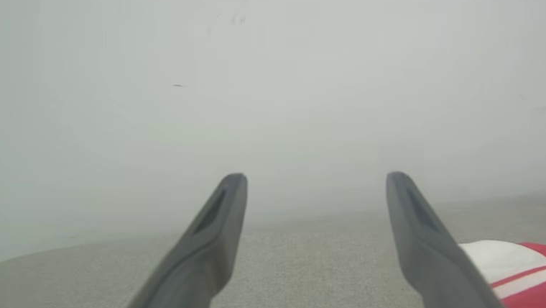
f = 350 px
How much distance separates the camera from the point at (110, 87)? Approx. 0.592 metres.
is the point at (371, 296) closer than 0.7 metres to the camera Yes.
